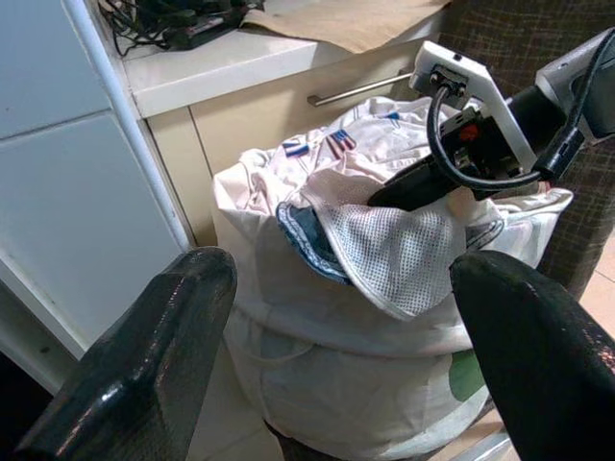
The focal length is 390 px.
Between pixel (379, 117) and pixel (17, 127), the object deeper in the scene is pixel (379, 117).
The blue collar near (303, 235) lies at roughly 0.289 metres from the camera.
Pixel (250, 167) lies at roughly 0.511 metres from the camera.
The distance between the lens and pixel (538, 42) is 0.481 metres.
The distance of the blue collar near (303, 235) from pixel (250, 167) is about 0.250 metres.
